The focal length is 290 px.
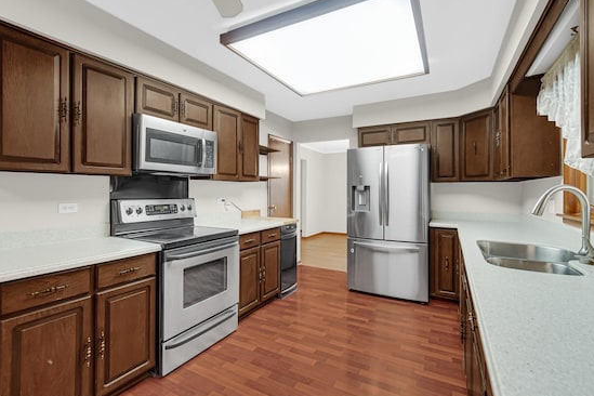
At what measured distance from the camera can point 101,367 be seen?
1663 millimetres

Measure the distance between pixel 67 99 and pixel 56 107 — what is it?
0.29ft

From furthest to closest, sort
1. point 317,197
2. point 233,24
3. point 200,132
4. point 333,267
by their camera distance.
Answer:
point 317,197 > point 333,267 > point 200,132 > point 233,24

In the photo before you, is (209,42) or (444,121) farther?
(444,121)

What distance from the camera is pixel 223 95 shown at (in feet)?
9.59

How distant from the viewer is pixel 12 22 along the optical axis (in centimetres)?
153

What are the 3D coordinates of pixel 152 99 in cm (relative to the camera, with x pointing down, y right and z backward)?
(-78, -114, -228)

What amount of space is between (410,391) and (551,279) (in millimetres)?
1138

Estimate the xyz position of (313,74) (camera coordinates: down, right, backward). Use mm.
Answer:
(-1209, 156, -2839)

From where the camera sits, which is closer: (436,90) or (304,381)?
(304,381)

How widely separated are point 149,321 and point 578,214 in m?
3.08

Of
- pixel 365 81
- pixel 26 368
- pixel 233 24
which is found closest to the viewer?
pixel 26 368

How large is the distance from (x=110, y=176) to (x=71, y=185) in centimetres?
26

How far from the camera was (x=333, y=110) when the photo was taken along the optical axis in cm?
422

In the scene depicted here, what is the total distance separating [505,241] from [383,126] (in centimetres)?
222

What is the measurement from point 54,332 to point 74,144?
1086mm

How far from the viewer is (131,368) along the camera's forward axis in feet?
5.98

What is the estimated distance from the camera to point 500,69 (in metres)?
2.53

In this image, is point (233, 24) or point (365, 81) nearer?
point (233, 24)

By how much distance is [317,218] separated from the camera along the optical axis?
796 cm

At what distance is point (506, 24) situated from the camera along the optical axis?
6.82ft

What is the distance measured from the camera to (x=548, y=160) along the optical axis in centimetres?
235

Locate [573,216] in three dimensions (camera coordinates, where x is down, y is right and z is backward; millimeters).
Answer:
(131, 1947, -2094)
